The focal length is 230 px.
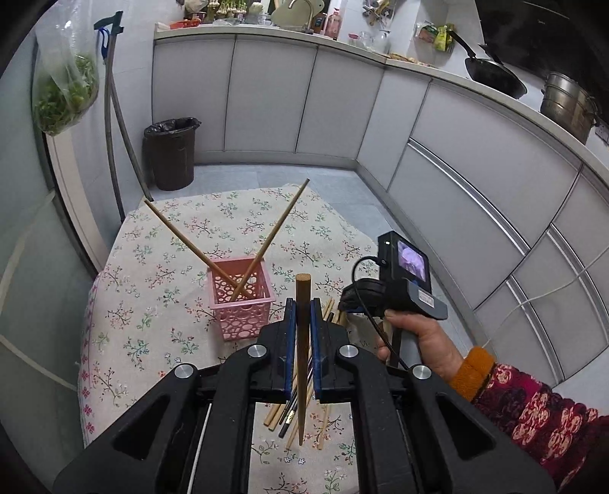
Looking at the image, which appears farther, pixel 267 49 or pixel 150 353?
pixel 267 49

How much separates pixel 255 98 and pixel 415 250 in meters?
1.107

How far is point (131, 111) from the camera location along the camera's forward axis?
2.101ft

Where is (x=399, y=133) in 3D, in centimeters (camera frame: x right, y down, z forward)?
(47.5, -57.6, 100.8)

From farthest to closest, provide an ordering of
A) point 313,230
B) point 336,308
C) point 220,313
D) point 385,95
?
point 385,95
point 313,230
point 336,308
point 220,313

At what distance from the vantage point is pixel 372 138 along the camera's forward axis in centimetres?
123.3

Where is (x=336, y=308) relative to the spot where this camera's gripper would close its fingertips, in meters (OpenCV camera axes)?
(0.056, 0.070, 0.267)

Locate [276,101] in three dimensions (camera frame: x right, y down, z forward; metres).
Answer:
(-0.145, -0.762, 1.038)

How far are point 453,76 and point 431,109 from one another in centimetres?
20.5

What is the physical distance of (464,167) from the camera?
2.247 ft

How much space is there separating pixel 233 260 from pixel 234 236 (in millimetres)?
171

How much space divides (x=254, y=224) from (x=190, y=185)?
0.753 meters

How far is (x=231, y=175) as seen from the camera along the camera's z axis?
1.165 m

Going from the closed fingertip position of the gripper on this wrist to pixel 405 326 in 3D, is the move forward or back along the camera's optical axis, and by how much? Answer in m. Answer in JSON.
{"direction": "forward", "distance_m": 0.099}

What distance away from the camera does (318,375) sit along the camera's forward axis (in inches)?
2.67

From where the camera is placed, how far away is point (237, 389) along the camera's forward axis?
0.056m

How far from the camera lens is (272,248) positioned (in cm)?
46.2

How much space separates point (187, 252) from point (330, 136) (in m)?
1.147

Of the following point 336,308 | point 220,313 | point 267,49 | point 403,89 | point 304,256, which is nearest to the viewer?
point 220,313

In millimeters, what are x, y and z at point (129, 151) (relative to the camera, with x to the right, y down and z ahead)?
(-509, -281, 499)

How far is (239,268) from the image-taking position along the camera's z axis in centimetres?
32.0

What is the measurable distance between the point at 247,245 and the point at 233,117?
3.051ft

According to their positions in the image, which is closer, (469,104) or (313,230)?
(313,230)

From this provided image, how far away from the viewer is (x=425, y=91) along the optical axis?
77.7cm

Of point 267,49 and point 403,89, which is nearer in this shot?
point 267,49

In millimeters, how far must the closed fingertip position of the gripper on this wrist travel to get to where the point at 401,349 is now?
156

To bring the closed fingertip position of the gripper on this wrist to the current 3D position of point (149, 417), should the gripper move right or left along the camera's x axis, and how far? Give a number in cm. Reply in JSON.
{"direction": "left", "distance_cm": 4.3}
